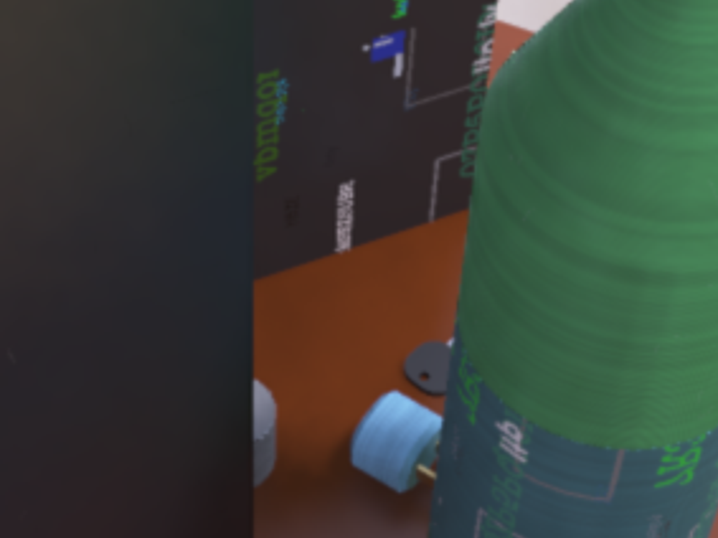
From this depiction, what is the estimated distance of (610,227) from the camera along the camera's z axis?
459 mm

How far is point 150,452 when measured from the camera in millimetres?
563

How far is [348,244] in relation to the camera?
0.758 meters

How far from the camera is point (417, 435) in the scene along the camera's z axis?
676mm

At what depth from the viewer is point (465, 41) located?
2.288 ft

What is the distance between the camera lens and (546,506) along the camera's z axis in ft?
1.800

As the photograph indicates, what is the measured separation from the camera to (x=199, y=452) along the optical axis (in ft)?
1.921
